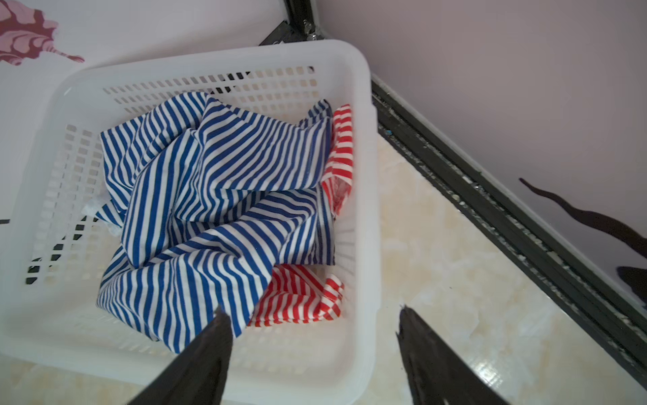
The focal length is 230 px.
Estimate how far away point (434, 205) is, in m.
0.262
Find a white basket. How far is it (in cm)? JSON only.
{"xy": [293, 363], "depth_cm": 17.5}
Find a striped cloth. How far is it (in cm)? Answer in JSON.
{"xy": [219, 206], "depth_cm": 22.5}
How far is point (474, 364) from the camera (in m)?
0.226
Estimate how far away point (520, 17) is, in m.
0.168
